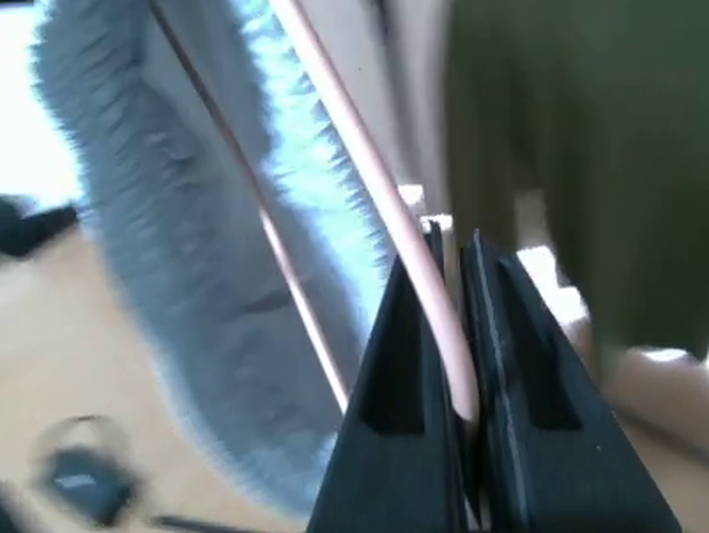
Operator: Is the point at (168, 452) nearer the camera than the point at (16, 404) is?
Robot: Yes.
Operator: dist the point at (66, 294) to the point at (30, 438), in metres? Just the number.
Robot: 0.45
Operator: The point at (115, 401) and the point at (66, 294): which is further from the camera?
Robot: point at (66, 294)
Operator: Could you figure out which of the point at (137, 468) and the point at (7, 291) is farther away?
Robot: point at (7, 291)
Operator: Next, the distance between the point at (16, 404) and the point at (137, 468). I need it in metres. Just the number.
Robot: 0.47
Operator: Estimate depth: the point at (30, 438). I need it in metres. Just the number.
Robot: 1.50
